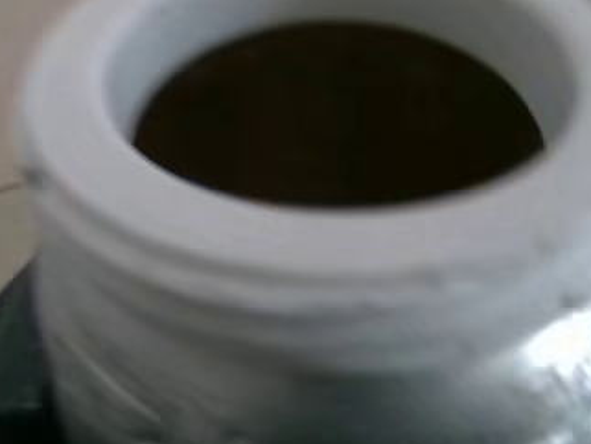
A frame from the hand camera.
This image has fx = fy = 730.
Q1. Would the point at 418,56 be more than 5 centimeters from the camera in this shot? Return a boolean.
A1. true

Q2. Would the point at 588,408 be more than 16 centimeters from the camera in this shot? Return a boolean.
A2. false

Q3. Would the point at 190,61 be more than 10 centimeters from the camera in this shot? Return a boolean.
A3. false

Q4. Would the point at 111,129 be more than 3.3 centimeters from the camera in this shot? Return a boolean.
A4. true

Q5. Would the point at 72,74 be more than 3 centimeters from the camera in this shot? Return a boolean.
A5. true

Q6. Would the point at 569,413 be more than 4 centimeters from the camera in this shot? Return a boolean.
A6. true

